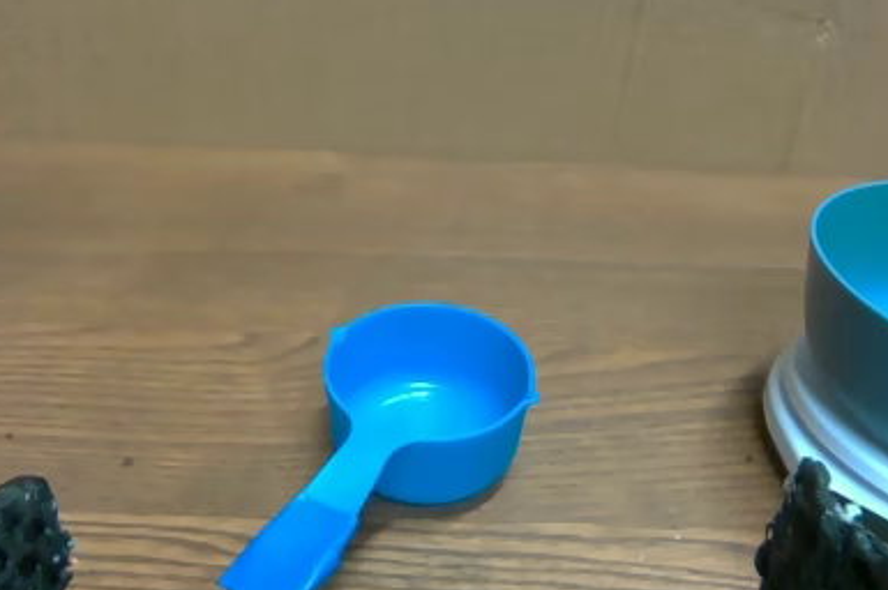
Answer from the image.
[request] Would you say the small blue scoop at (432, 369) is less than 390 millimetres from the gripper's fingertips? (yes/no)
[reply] yes
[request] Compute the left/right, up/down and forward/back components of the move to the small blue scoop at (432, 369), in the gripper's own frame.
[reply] 1 millimetre right, 131 millimetres down, 221 millimetres forward
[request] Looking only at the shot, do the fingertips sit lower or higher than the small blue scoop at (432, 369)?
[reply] lower
